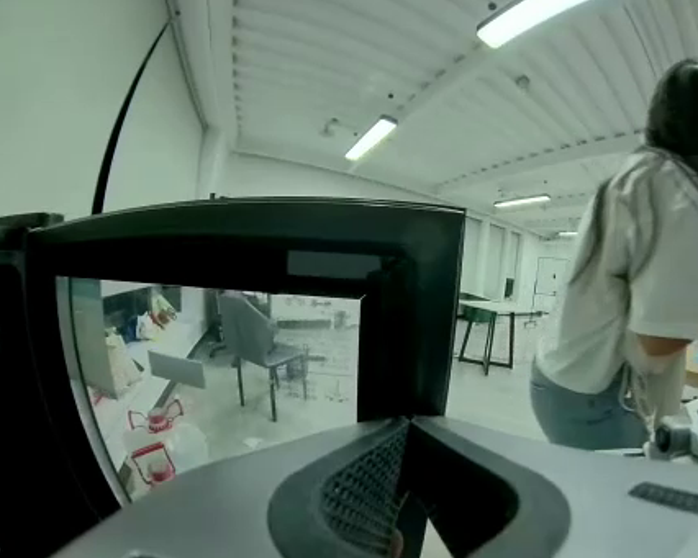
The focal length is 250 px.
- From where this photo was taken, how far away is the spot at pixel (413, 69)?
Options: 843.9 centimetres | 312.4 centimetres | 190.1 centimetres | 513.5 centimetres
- 190.1 centimetres
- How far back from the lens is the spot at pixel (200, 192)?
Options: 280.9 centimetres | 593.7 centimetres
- 280.9 centimetres
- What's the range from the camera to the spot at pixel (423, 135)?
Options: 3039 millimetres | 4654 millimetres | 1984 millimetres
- 3039 millimetres
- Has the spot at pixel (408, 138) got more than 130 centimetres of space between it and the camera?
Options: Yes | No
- Yes
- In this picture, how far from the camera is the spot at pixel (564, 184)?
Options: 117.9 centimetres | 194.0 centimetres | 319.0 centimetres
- 319.0 centimetres
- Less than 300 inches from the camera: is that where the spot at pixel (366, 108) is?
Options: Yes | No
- Yes
